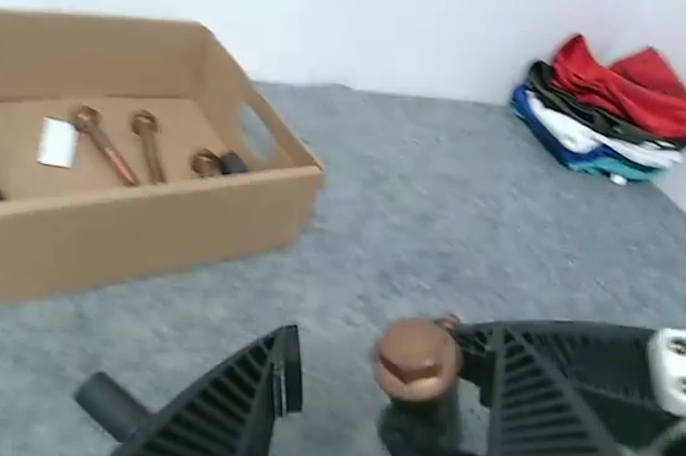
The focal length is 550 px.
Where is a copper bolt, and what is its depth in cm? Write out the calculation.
Pixel: (415, 357)
Opposite edges: (373, 362), (461, 357)
Size in the image = sqrt((461 - 373)**2 + (362 - 357)**2) = 88 px
Actual size ~ 2.1 cm
Depth = focal length * actual size / size in the image = 550 * 2.1 / 88 = 13.1 cm
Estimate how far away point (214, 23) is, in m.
0.492
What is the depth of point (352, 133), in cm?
53.5
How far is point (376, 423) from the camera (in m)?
0.315
